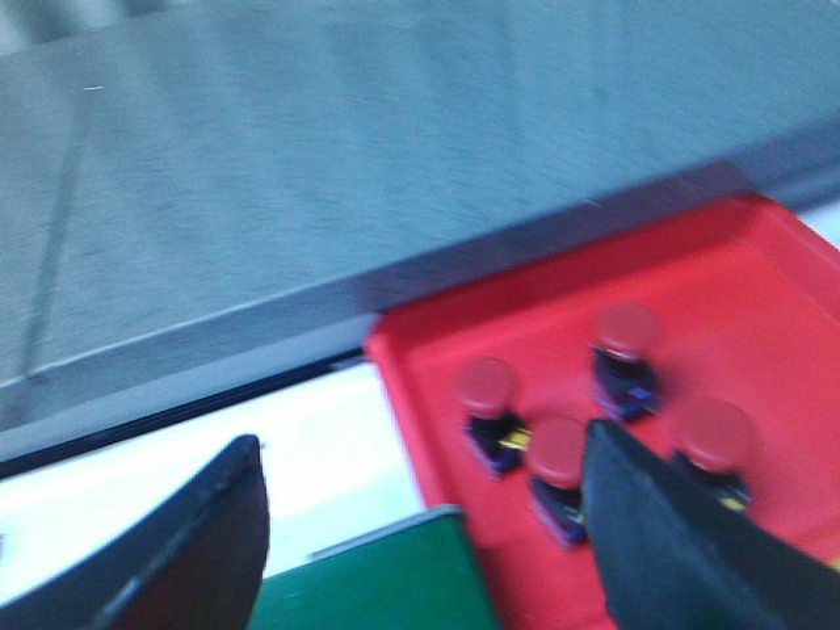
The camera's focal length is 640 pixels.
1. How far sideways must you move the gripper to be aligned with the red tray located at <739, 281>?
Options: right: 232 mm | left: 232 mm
right: 232 mm
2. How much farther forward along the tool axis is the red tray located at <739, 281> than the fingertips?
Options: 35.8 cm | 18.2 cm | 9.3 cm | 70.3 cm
35.8 cm
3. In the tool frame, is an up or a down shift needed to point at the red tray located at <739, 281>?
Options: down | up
down
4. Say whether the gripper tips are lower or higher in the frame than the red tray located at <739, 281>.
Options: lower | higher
lower
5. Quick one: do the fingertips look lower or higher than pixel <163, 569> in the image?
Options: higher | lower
higher
